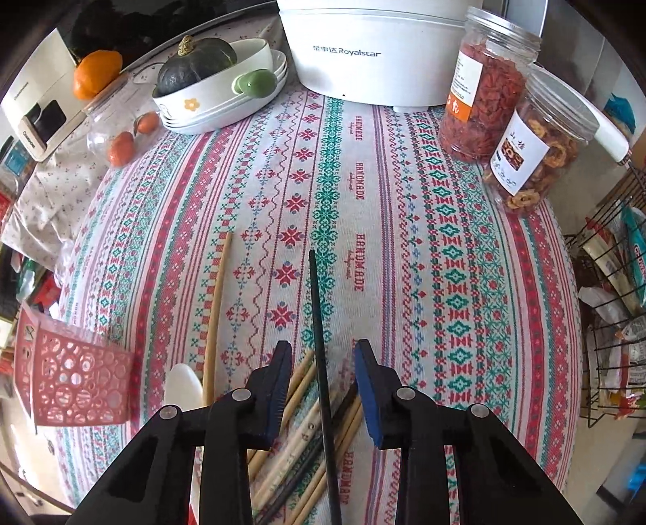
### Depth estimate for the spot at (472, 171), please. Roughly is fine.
7 inches

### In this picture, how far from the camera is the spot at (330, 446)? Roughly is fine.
5 inches

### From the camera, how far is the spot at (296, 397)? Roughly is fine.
5 inches

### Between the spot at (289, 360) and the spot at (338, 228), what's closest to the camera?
The spot at (289, 360)

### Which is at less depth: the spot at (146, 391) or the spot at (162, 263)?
The spot at (146, 391)

